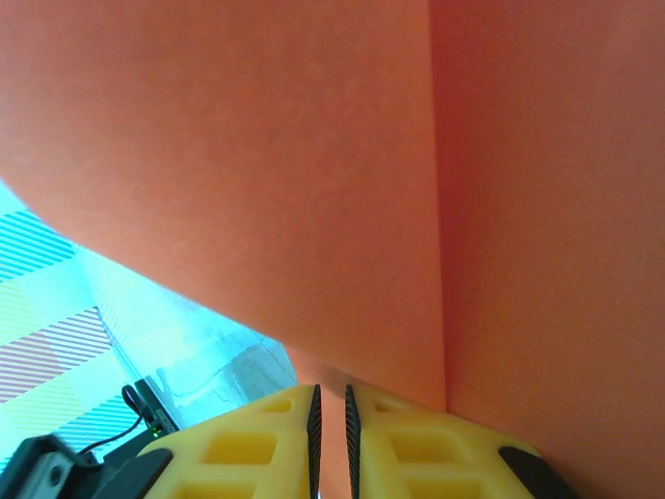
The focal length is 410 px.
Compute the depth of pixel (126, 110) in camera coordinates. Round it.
Approx. 7 cm.

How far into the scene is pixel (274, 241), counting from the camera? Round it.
Approx. 7 cm.

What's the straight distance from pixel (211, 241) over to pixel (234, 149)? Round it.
Approx. 2 cm.

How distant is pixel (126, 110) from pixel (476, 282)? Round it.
Approx. 6 cm.

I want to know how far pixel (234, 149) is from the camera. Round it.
Approx. 7 cm.

